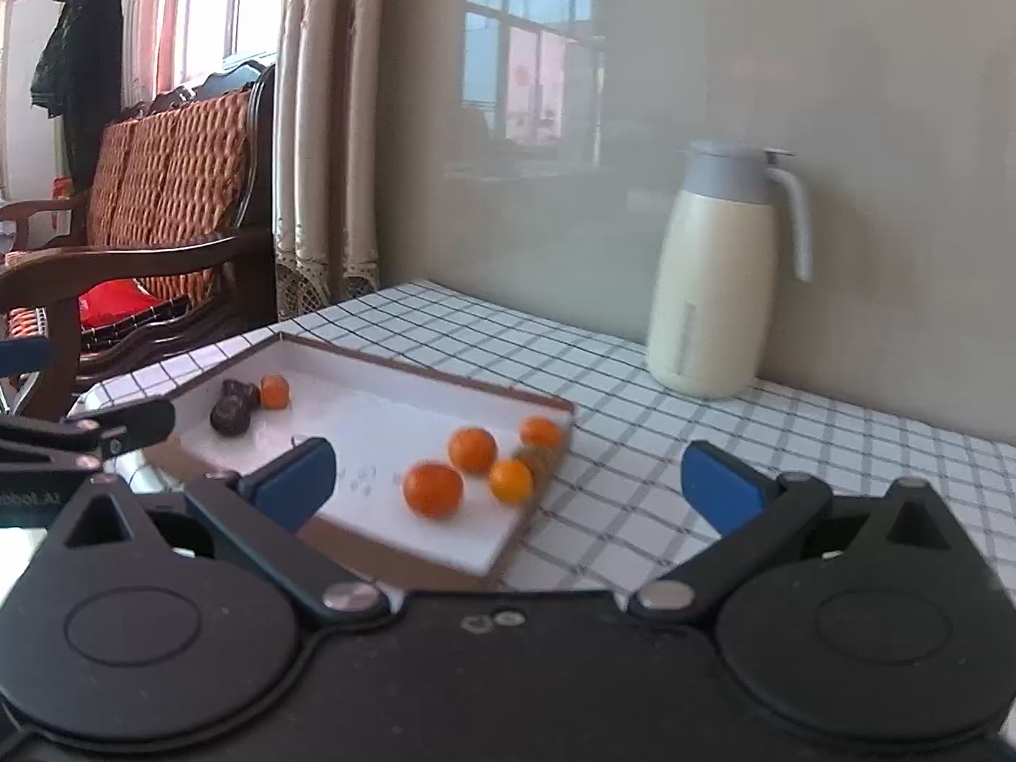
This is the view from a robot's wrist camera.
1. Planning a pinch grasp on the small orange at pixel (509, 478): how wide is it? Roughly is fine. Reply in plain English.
To grasp the small orange at pixel (509, 478), the gripper must open about 3 cm.
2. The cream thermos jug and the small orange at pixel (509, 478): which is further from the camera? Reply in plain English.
Of the two, the cream thermos jug and the small orange at pixel (509, 478), the farther is the cream thermos jug.
